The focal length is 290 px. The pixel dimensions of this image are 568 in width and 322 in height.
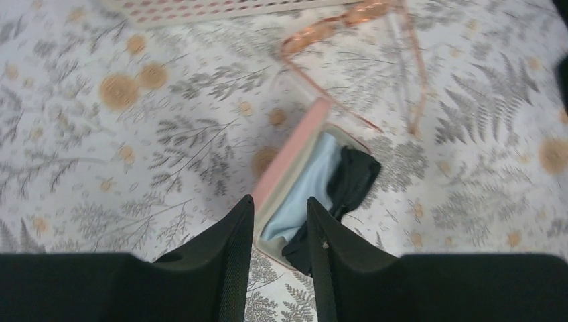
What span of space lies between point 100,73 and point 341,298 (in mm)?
349

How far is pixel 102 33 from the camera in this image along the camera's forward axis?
30.9 centimetres

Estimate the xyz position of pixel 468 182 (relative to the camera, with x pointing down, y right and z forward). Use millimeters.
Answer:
(22, 227, 355)

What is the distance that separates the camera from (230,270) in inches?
3.24

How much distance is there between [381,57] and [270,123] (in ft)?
0.510

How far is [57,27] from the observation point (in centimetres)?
30.4

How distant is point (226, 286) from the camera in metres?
0.077

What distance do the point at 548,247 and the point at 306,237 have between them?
321mm

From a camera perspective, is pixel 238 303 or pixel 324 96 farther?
pixel 324 96

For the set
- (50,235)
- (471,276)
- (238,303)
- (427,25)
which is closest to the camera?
(471,276)

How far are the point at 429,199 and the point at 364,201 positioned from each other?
8.3cm

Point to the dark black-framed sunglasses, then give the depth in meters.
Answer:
(353, 176), 0.308 meters

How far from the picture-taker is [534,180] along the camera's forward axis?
364 millimetres

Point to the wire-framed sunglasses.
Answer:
(348, 19)

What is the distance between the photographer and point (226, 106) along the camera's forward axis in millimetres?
323

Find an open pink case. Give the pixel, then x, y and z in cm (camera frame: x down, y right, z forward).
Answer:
[292, 160], at (-0.3, 0.6, 24.8)

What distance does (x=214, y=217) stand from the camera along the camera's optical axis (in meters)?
0.323

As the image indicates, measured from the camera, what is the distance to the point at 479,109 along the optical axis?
1.166 feet

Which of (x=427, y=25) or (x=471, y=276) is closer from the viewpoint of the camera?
(x=471, y=276)

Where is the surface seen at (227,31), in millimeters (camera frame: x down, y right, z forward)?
(-149, -65, 323)
